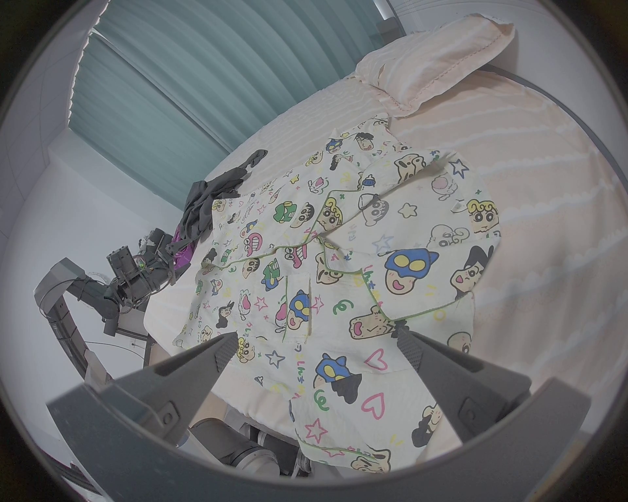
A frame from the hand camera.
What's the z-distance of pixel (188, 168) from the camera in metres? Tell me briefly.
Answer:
1.606 m from the camera.
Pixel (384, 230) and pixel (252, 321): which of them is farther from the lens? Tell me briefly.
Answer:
pixel (252, 321)
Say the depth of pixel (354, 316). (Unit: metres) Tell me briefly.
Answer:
I'd say 0.166 m.
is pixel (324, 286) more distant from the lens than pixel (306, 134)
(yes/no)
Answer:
no
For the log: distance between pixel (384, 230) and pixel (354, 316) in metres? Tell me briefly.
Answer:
I get 0.104 m.
